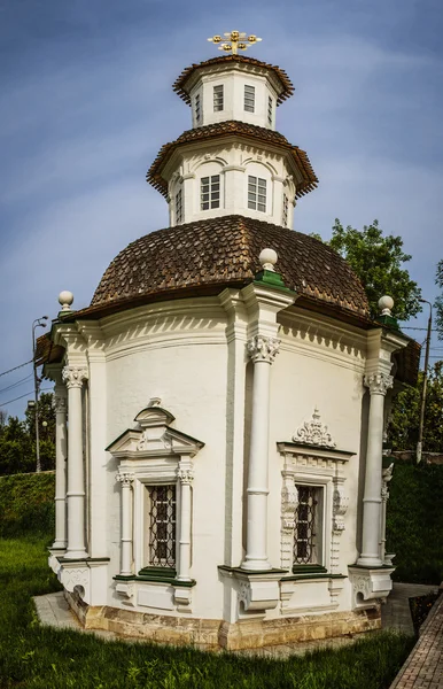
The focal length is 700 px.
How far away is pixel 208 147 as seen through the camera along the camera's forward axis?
1336 cm

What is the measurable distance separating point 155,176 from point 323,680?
10464 millimetres

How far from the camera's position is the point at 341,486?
1113 centimetres

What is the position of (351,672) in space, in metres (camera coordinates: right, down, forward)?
(1.50, 3.78, 8.02)

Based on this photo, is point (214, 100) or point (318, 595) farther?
point (214, 100)

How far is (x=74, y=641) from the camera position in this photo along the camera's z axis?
31.3ft

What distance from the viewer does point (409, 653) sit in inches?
346

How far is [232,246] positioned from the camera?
34.9 feet

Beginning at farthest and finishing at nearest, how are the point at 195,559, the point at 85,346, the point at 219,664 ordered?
the point at 85,346
the point at 195,559
the point at 219,664

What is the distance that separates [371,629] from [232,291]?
19.2 ft

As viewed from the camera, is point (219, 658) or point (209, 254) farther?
point (209, 254)

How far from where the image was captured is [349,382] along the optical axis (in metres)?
11.6

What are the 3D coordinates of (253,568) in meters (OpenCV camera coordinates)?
(0.42, 2.99, 9.27)

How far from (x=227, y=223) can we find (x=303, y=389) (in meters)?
3.02

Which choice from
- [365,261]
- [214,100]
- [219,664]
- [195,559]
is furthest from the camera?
[365,261]

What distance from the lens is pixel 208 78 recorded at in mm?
14133

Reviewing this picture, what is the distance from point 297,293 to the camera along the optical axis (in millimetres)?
9883

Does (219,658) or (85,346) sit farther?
(85,346)

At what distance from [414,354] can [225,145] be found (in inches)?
218

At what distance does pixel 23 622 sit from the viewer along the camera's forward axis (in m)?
11.1

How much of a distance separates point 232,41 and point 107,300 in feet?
21.2

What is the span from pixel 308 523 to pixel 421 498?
12.6 metres

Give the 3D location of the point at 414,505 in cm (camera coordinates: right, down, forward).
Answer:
(604, 504, 2173)
